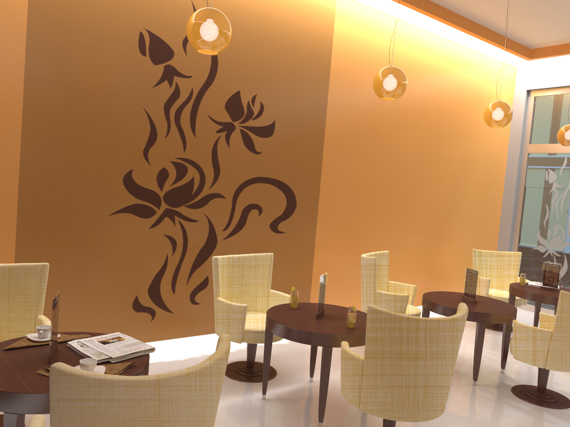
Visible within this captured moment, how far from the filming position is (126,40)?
421 cm

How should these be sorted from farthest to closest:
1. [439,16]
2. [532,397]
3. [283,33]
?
[439,16] > [283,33] > [532,397]

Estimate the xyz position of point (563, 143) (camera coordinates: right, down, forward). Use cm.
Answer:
(368, -93, 652)

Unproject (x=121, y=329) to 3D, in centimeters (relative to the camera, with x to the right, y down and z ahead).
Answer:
(-147, 104, 443)

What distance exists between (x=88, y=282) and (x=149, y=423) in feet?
9.21

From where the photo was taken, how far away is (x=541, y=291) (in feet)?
19.0

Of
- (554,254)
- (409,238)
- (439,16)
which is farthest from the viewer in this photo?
(554,254)

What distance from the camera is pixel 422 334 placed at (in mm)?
2799

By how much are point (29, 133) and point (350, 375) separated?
300cm

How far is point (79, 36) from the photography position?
3.98m

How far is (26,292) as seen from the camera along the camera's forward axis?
3299 mm

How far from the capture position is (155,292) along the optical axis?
15.1 ft

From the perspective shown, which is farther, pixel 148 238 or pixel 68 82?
pixel 148 238

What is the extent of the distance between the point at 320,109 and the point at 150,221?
7.61ft

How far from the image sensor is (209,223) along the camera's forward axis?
4868 millimetres

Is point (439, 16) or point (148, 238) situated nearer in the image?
point (148, 238)

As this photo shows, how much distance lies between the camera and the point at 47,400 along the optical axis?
2157mm

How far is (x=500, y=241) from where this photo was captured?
8.15 meters

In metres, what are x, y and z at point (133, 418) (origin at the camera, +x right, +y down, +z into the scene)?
(-0.51, 0.69, 1.66)

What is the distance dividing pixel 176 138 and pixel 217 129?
447 millimetres

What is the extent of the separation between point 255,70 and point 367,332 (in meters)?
3.13

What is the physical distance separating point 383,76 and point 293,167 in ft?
5.16

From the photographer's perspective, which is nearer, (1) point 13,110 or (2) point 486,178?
(1) point 13,110
